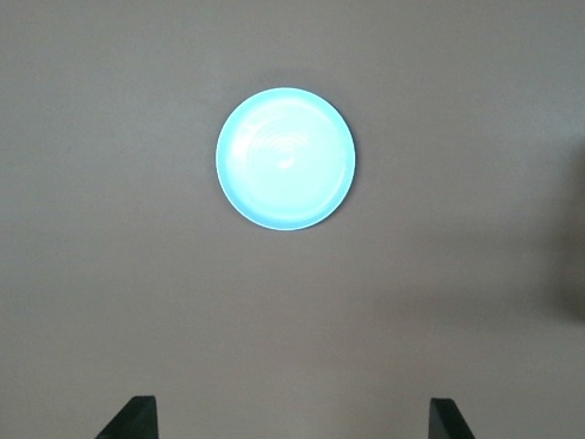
> In this image, is point x=194, y=185 over 10 inches away from the camera? (yes/no)
Yes
> point x=405, y=395 further than 40 inches from cam
(yes/no)
No
> depth of point x=35, y=72
Round it.
26 inches
> Compute the norm of the vector from point x=180, y=138 to point x=82, y=172. Round it.
6 inches
> How much distance separates the camera from point x=180, y=138? Round it.
26 inches
